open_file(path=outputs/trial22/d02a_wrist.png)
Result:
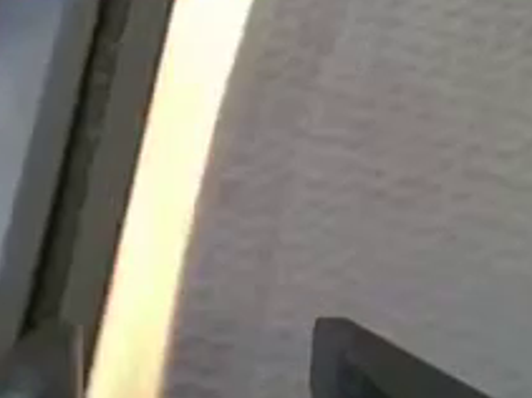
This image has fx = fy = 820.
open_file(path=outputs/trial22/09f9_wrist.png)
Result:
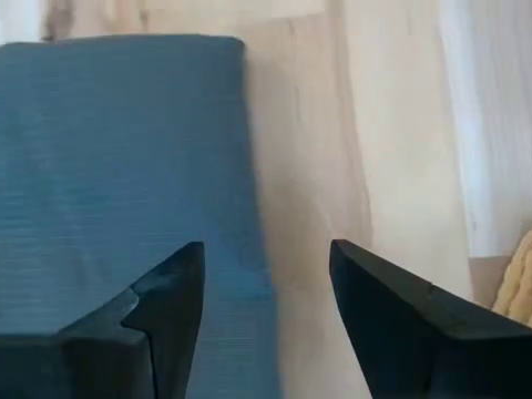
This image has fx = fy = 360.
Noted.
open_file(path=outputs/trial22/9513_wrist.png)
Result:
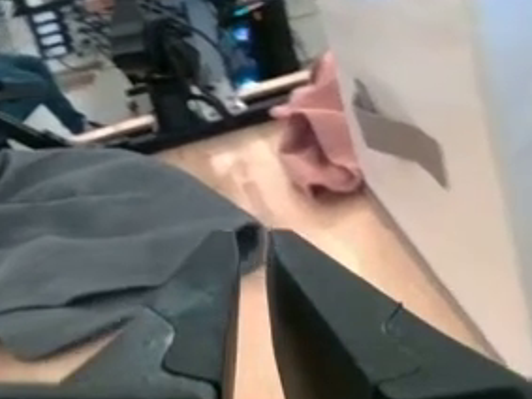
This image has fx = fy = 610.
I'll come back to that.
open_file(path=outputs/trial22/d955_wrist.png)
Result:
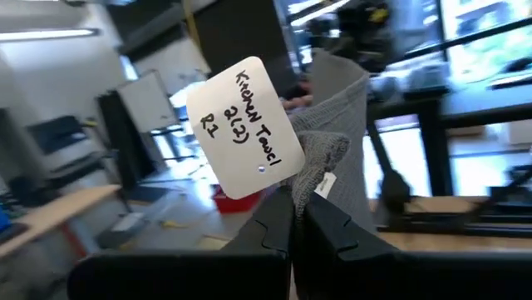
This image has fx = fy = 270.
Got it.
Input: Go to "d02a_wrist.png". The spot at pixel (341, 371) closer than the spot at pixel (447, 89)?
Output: yes
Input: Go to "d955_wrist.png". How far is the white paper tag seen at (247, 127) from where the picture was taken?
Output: The white paper tag seen at (247, 127) appears at a camera distance of 11.6 centimeters.
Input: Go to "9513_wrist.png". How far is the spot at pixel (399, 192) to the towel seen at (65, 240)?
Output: Between the spot at pixel (399, 192) and the towel seen at (65, 240), the distance is 26.9 centimeters.
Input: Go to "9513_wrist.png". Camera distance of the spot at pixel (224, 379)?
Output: The distance between the lens and the spot at pixel (224, 379) is 6.9 centimeters.
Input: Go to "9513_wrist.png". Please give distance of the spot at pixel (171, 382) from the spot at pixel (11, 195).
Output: A straight line from the spot at pixel (171, 382) to the spot at pixel (11, 195) would be 56.4 centimeters long.
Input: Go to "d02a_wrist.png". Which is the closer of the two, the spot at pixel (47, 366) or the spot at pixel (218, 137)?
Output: Of the spot at pixel (47, 366) and the spot at pixel (218, 137), the camera is closer to the spot at pixel (47, 366).
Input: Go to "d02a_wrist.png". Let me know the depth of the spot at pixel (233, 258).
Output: The estimated depth of the spot at pixel (233, 258) from the camera is 13.2 centimeters.
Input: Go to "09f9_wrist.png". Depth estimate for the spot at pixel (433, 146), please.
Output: The spot at pixel (433, 146) is at a depth of 15.2 centimeters.
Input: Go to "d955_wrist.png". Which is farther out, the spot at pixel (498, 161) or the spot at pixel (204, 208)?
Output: Seen from the camera, of the spot at pixel (498, 161) and the spot at pixel (204, 208) the further one is the spot at pixel (204, 208).
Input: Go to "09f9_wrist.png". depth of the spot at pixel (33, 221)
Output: The spot at pixel (33, 221) sits 15.4 centimeters from the camera.
